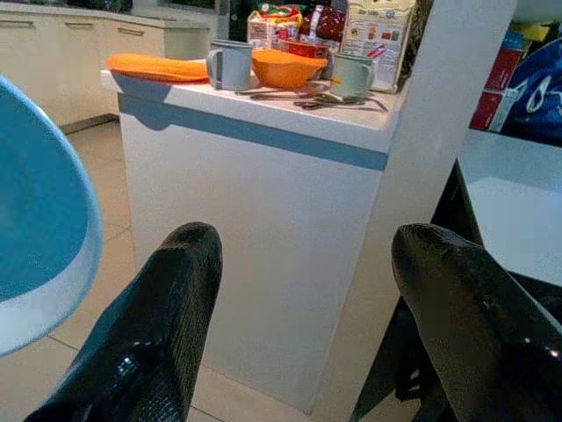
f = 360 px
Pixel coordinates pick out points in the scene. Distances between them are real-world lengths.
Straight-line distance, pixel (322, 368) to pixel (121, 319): 0.843 m.
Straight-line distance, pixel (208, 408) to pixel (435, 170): 0.780 m.
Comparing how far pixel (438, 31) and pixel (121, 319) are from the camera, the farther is pixel (438, 31).
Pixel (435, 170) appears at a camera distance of 0.520 m.
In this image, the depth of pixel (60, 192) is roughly 0.179 m.
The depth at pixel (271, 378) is 0.900 m.
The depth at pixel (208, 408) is 0.890 m.
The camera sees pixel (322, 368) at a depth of 0.815 m.
